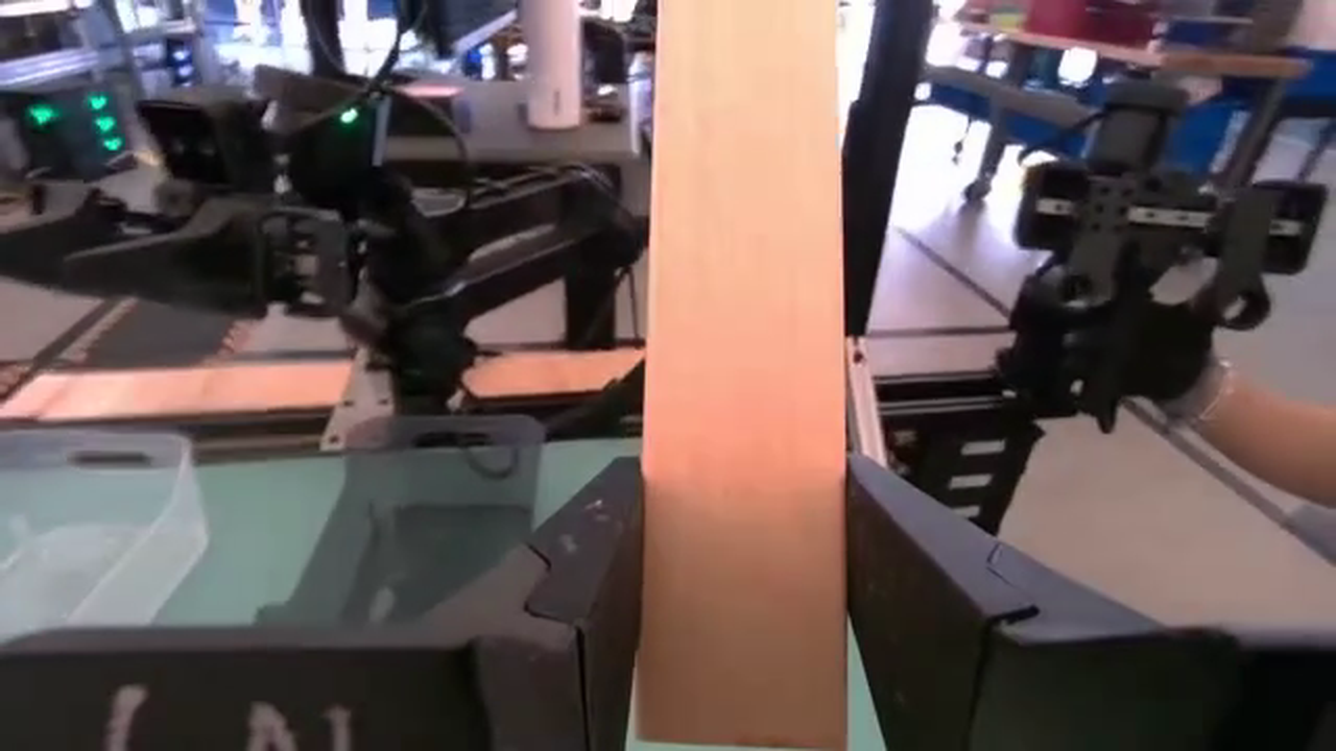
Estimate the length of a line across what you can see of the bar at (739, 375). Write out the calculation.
Actual size ≈ 3.0 cm
Endpoints: (646, 375), (844, 375)
Apparent size = 844 − 646 = 198 px
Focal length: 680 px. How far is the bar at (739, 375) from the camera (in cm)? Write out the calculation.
Depth = focal length × actual size / apparent size = 680 × 3.0 / 198 = 10.3 cm
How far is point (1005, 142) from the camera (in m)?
4.054
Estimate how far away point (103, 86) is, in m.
3.548
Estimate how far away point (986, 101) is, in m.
4.132
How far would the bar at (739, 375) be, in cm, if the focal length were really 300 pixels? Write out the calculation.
Depth = focal length × actual size / apparent size = 300 × 3.0 / 198 = 4.5 cm
